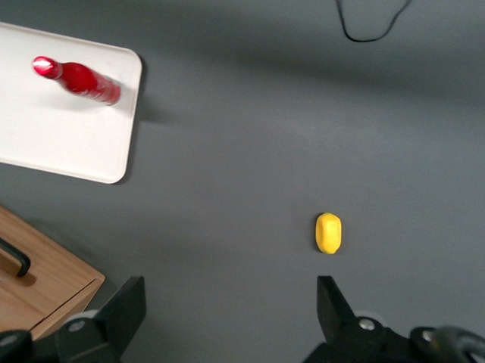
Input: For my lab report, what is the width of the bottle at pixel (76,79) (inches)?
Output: 1.9 inches
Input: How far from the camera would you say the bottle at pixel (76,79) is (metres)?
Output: 0.441 metres
